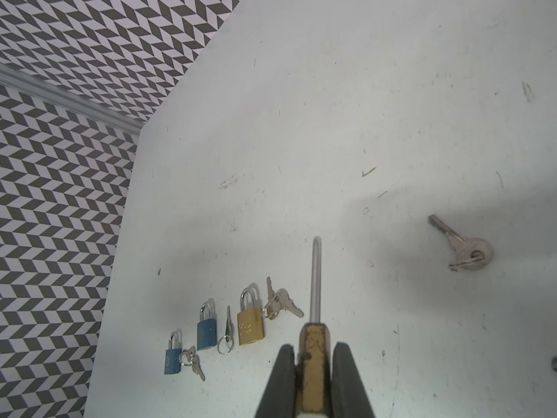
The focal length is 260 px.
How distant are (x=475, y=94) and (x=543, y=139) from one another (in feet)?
0.128

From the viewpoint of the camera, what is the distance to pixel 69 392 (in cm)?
63.8

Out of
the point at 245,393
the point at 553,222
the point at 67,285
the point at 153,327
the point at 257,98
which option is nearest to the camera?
the point at 553,222

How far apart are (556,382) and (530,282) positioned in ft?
0.112

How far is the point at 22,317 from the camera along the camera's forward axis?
625 mm

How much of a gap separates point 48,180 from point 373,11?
2.647 ft

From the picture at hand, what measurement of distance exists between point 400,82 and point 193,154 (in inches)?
13.39

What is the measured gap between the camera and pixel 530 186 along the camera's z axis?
0.097m

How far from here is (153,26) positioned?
0.521 meters

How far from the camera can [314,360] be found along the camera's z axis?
76mm

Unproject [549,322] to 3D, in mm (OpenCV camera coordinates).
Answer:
(103, 40, 85)

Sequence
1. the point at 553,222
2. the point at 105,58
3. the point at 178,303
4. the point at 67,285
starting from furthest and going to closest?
the point at 67,285 > the point at 105,58 > the point at 178,303 > the point at 553,222

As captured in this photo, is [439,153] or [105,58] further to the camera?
[105,58]

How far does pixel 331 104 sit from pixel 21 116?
0.816 meters

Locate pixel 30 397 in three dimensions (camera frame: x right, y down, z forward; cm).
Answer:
(-51.2, 36.8, 60.4)

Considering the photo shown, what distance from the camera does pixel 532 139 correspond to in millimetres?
100

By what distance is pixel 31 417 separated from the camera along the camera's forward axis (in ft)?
1.963

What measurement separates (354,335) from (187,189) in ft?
1.103

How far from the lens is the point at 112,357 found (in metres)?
0.526

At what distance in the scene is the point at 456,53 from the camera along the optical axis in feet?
0.443

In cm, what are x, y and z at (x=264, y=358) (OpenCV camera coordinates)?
(-1.0, 11.2, 20.5)

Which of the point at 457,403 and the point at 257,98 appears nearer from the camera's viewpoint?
the point at 457,403

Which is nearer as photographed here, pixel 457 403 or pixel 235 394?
pixel 457 403
